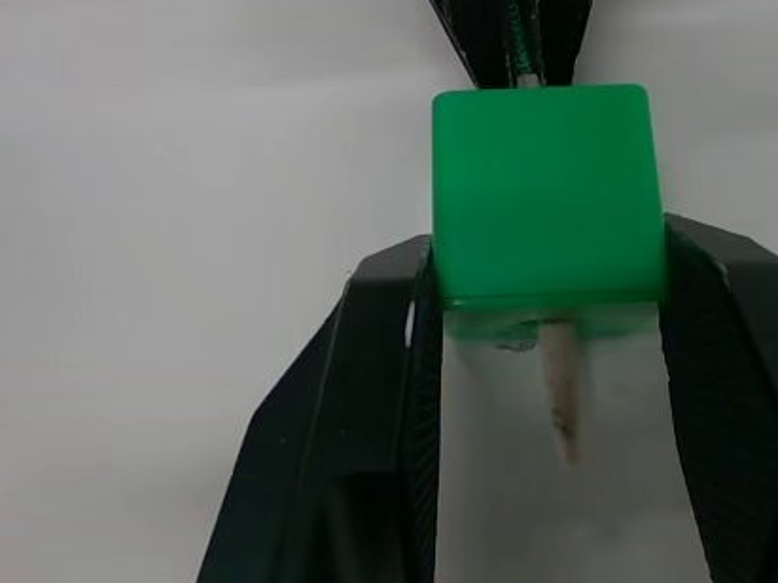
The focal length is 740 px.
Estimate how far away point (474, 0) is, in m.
0.09
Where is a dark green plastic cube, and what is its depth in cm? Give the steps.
Position in the image: (546, 194)
Endpoints: (434, 209), (659, 199)
Apparent size = √((659 − 434)² + (209 − 199)²) = 225 px
Real size ≈ 2.6 cm
Depth = focal length × real size ÷ apparent size = 740 × 2.6 ÷ 225 = 8.6 cm
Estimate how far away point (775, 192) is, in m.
0.11
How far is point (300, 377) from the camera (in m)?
0.07
